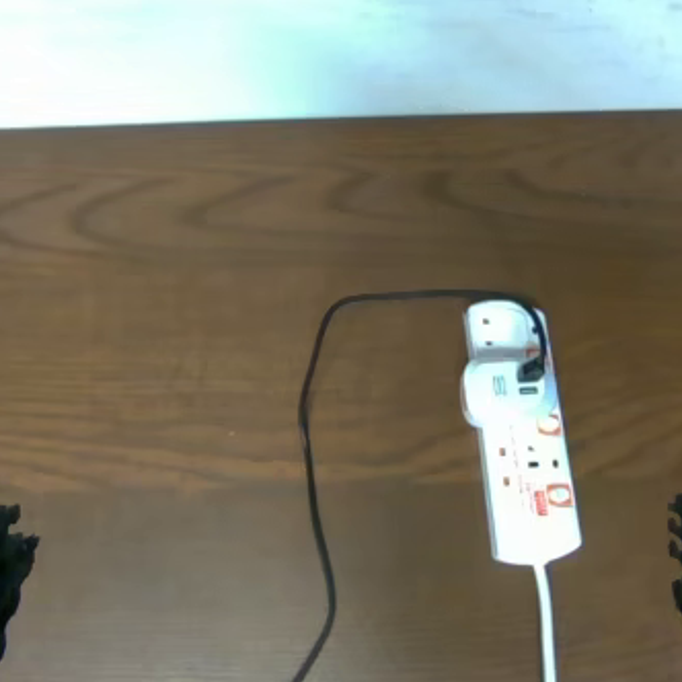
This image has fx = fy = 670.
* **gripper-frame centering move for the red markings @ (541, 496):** Right by 6.1 in, then down by 10.4 in.
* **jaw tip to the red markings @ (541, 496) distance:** 17.7 in.
